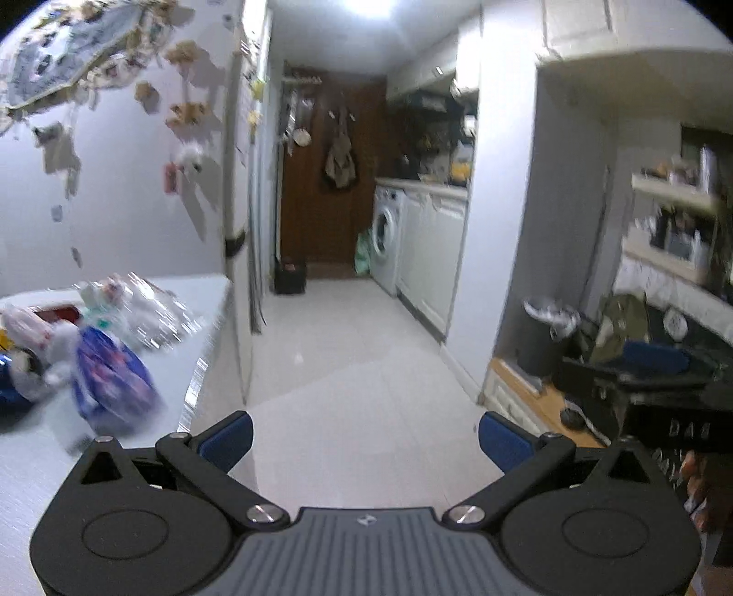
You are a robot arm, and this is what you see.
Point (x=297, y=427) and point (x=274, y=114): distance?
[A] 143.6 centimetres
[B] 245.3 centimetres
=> [B]
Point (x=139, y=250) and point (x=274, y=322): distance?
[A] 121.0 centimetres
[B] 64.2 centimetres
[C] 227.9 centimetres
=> [A]
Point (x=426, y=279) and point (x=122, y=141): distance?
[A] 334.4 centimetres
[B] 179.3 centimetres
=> [B]
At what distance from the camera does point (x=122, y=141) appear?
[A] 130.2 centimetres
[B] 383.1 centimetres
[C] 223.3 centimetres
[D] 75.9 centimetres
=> [D]
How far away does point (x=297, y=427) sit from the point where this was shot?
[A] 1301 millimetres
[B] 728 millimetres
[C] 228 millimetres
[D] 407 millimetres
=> [A]
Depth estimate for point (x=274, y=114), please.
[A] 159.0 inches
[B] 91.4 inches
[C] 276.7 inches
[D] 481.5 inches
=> [B]
